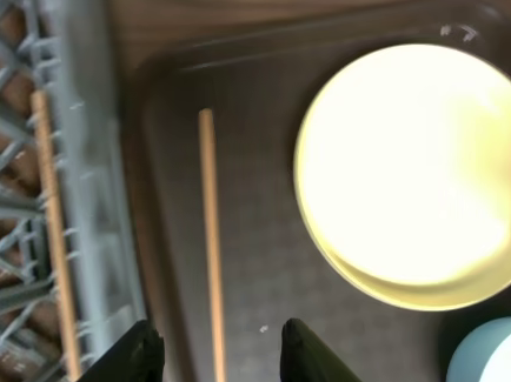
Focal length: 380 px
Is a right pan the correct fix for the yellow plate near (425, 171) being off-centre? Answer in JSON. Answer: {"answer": "yes"}
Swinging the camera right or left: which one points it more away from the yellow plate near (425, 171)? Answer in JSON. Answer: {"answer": "left"}
